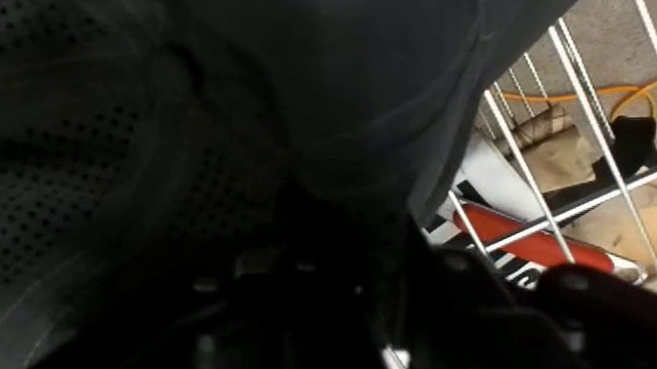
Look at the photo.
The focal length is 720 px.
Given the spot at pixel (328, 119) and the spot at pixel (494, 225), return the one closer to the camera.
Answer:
The spot at pixel (328, 119).
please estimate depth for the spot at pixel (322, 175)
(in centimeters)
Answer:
About 14 cm.
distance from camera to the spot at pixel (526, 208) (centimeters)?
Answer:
About 60 cm.
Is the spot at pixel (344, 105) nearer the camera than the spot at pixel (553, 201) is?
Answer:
Yes.
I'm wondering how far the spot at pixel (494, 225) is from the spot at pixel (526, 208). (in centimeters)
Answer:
About 3 cm.
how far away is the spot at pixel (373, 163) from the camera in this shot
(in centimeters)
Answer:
About 14 cm.
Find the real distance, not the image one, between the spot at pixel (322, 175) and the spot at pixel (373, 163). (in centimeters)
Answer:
About 1 cm.
